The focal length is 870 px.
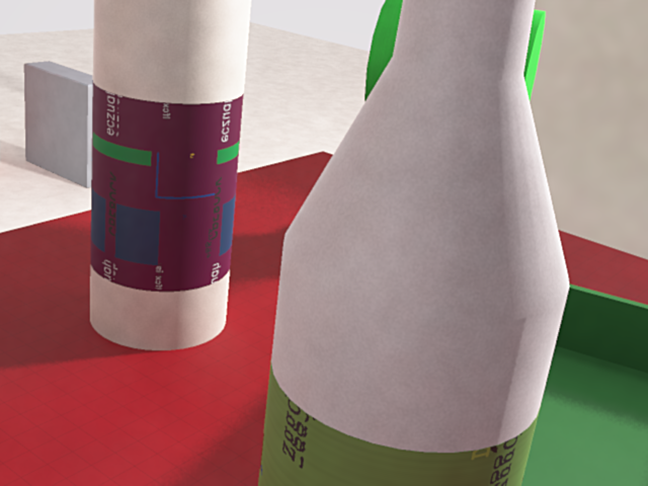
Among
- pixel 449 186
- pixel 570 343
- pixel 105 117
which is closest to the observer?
pixel 449 186

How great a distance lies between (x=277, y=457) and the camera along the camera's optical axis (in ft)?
0.777

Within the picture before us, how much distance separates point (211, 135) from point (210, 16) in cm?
6.6

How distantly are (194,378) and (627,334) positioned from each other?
0.281m

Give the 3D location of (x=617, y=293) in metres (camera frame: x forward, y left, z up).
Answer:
(0.697, -0.234, -0.040)

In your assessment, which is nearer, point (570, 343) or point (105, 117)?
point (105, 117)

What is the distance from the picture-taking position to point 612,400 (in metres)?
0.535

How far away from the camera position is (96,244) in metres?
0.526

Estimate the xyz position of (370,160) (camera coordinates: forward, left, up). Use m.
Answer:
(0.207, -0.011, 0.020)

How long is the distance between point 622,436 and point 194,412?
0.242m

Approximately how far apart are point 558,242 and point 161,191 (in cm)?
31.5

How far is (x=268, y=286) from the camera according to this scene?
636mm

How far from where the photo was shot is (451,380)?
20.5 cm

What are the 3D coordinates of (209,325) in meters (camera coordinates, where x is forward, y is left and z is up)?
(0.548, 0.072, -0.052)

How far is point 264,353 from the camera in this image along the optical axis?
545mm

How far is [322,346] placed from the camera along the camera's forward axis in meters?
0.213

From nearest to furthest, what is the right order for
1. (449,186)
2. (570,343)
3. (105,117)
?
(449,186) < (105,117) < (570,343)

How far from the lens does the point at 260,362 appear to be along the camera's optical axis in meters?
0.534

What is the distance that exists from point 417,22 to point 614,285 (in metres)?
0.560

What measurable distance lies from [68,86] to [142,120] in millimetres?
2500

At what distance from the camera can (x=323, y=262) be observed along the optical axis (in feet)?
0.688

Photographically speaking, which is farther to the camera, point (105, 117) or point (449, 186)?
point (105, 117)
